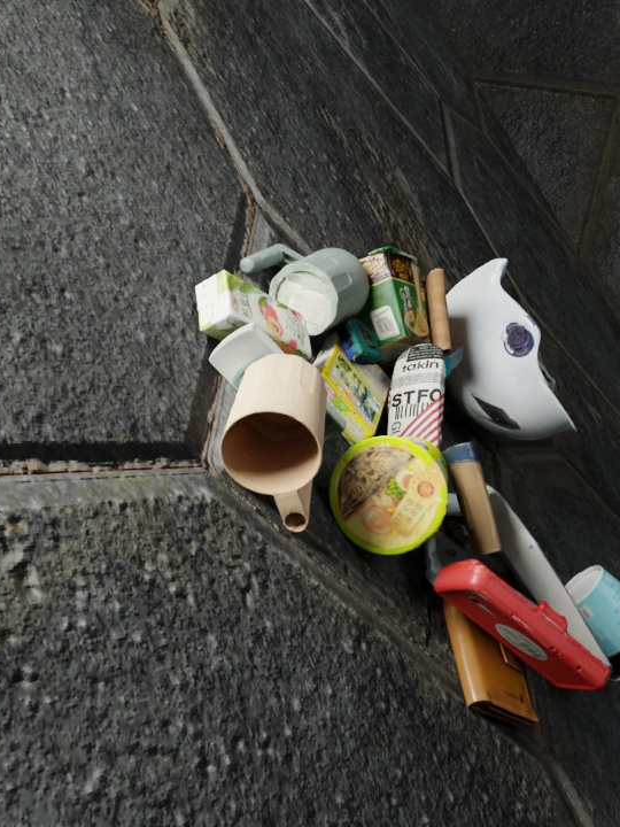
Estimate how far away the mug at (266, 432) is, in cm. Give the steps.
Endpoints: (318, 370), (285, 528)
Physical size ≈ 14.0 cm
Apparent size = sqrt((318 - 285)^2 + (528 - 370)^2) = 161 px
Focal length ≈ 1050 px
Depth = focal length * physical size / apparent size = 1050 * 14.0 / 161 = 91.3 cm
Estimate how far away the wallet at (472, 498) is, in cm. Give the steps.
Endpoints: (457, 443), (492, 553)
Physical size ≈ 11.8 cm
Apparent size = sqrt((492 - 457)^2 + (553 - 443)^2) = 115 px
Depth = focal length * physical size / apparent size = 1050 * 11.8 / 115 = 107.7 cm
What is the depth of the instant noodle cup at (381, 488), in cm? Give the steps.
Endpoints: (328, 495), (448, 495)
Physical size ≈ 11.7 cm
Apparent size = 448 - 328 = 120 px
Depth = focal length * physical size / apparent size = 1050 * 11.7 / 120 = 102.4 cm
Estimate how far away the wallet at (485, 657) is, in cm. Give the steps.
Endpoints: (446, 602), (537, 722)
Physical size ≈ 15.3 cm
Apparent size = sqrt((537 - 446)^2 + (722 - 602)^2) = 151 px
Depth = focal length * physical size / apparent size = 1050 * 15.3 / 151 = 106.4 cm
